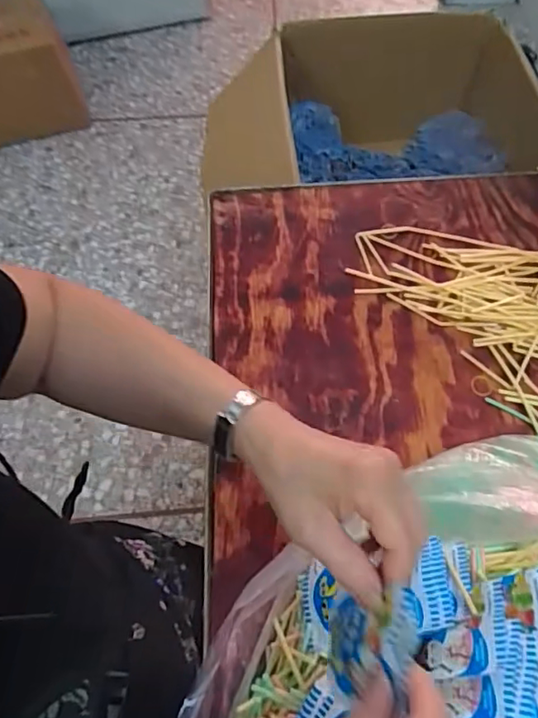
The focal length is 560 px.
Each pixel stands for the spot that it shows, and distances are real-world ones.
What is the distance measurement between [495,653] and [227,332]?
0.397 meters

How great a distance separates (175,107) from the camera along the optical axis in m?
1.887

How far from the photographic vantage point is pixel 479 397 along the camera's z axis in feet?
1.754

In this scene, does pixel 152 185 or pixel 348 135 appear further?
pixel 152 185

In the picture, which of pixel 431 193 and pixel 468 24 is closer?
pixel 431 193

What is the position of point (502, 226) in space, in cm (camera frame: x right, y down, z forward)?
(29.0, -16.4, 64.9)

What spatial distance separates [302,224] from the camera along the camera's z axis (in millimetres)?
678

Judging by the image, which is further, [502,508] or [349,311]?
[349,311]

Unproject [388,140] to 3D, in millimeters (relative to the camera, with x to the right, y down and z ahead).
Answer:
(278, -498, 1233)

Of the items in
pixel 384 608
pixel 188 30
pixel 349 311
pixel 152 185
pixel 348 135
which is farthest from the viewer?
pixel 188 30

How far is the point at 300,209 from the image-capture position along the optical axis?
0.695 meters

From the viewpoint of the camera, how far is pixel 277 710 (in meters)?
0.393

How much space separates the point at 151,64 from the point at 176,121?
37.3cm

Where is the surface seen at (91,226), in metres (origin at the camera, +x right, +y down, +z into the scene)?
(-0.470, -0.365, 1.612)

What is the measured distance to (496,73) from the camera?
99.7cm

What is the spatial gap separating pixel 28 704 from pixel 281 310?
44.7cm

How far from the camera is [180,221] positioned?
1.573 metres

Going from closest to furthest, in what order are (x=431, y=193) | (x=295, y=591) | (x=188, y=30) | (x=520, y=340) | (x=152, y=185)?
(x=295, y=591), (x=520, y=340), (x=431, y=193), (x=152, y=185), (x=188, y=30)

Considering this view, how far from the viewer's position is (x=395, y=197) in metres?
0.685

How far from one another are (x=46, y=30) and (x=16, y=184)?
0.433 meters

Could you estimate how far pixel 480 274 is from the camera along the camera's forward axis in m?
0.596

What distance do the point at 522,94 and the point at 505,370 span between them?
0.712 m

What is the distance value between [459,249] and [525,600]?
404 mm
